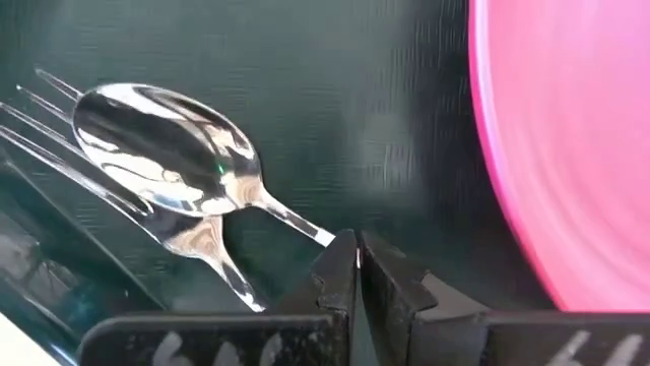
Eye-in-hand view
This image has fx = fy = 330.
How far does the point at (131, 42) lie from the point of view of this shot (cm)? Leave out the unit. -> 10.7
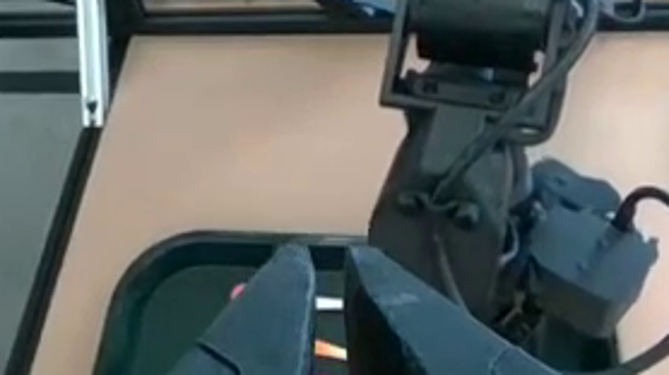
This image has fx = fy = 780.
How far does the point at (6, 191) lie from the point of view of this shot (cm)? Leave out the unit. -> 184.1
